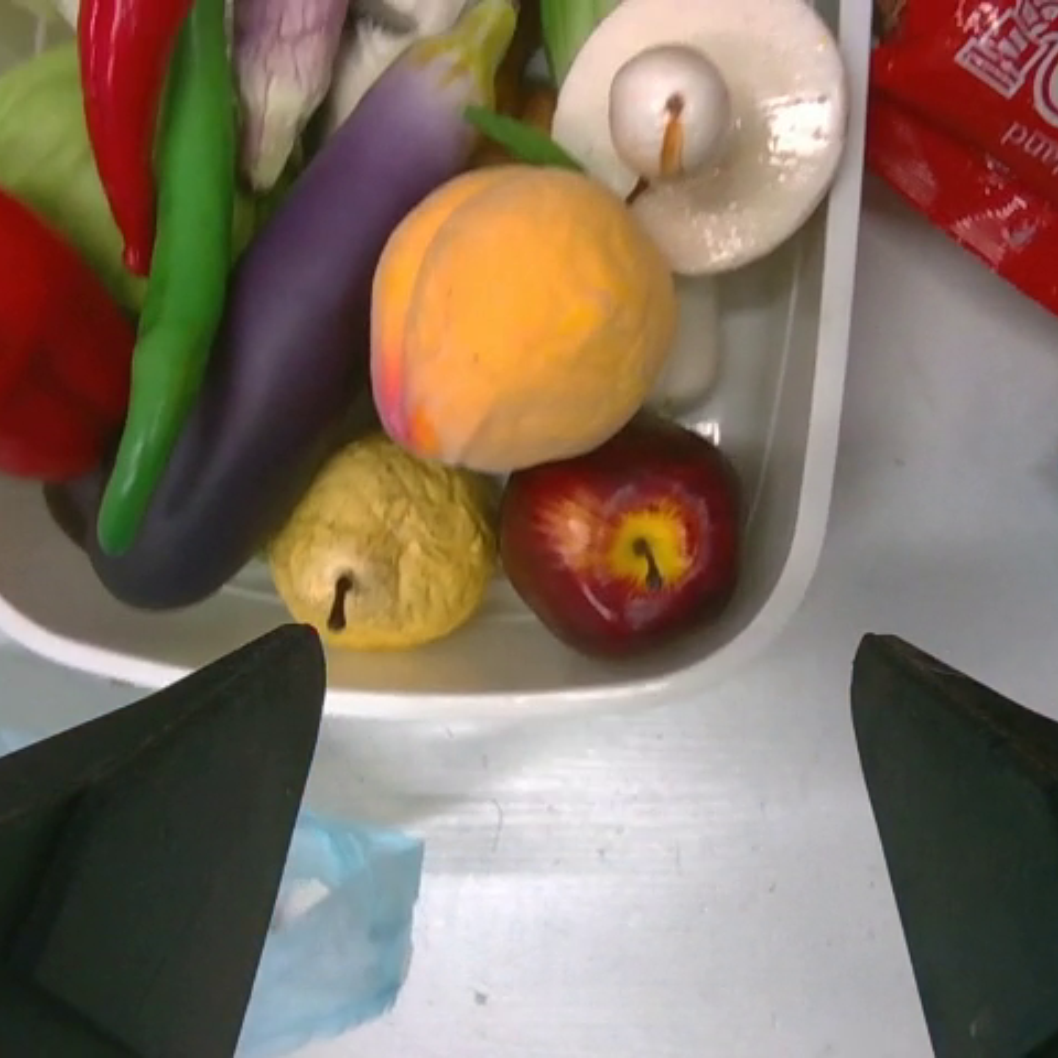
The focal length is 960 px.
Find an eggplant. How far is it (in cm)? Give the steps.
Position in the image: (283, 364)
Opposite edges: (106, 587), (470, 124)
Apparent size = √((470 − 106)² + (587 − 124)²) = 589 px
True size ≈ 16.7 cm
Depth = focal length × true size ÷ apparent size = 960 × 16.7 ÷ 589 = 27.2 cm
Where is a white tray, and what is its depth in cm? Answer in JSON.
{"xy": [790, 519], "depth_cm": 27.1}
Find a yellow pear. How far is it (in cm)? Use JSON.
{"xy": [382, 541], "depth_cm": 27.5}
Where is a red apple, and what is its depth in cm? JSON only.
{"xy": [624, 536], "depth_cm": 26.4}
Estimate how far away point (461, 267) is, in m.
0.220
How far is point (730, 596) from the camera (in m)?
0.282
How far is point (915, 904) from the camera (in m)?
0.120
